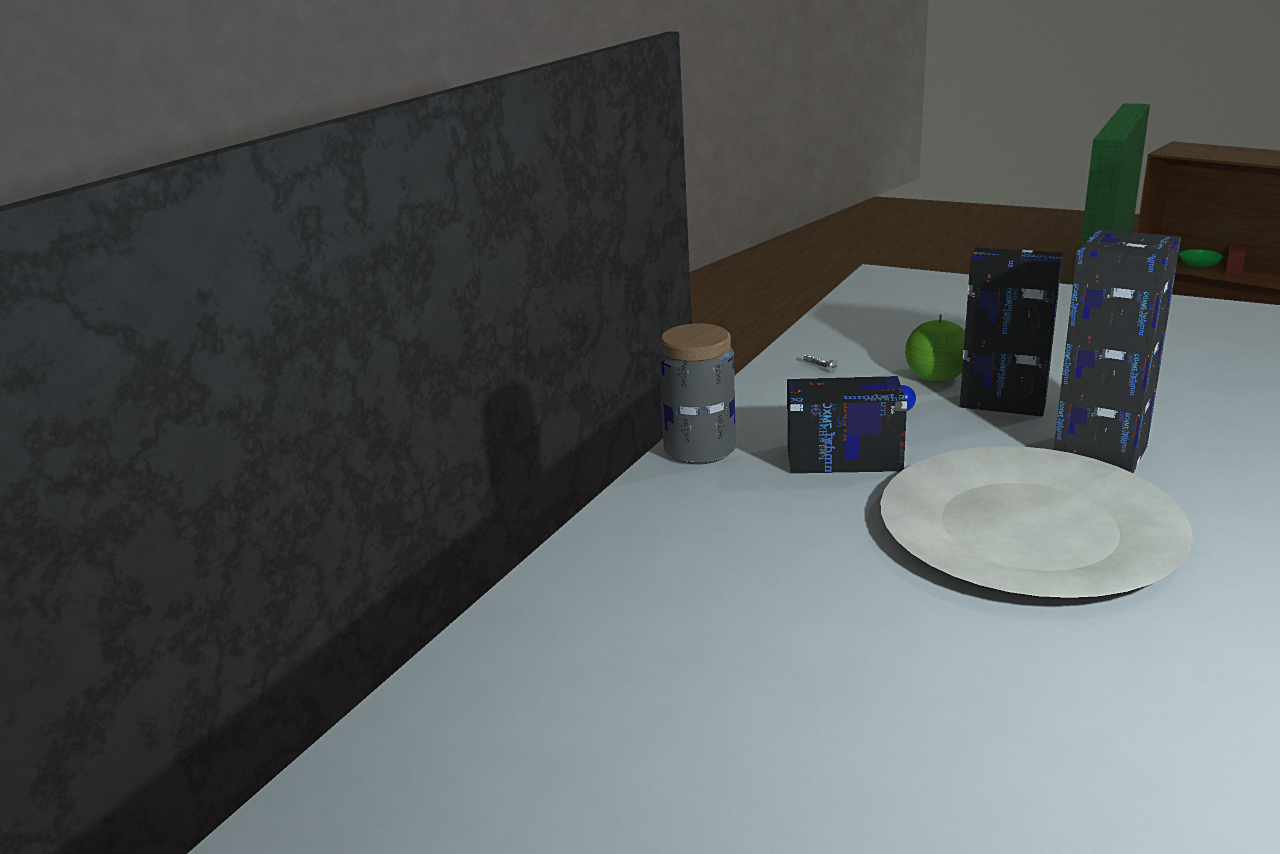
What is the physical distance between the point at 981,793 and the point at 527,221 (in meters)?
0.97

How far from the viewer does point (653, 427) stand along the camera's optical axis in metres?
1.86

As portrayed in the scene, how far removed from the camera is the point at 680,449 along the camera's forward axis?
3.674 ft

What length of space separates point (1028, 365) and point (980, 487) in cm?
19.4

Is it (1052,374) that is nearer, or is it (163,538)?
(163,538)

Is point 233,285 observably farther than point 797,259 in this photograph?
No

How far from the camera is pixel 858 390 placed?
3.553 ft

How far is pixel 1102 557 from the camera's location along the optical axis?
0.92 meters

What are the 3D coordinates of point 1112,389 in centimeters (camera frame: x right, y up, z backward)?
(44.9, 3.6, -102.0)

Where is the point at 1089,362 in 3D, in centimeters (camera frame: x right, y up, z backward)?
(42.8, 6.1, -102.2)

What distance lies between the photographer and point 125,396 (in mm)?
954

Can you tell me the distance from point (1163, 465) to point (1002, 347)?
20.2cm

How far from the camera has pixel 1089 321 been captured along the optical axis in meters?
1.01

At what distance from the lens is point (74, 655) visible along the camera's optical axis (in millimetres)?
952

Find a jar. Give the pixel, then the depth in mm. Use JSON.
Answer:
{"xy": [697, 393], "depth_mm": 1085}

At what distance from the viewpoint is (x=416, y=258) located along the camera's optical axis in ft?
4.12

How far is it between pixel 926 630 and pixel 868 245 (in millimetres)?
4240

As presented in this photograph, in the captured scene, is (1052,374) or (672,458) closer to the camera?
(672,458)
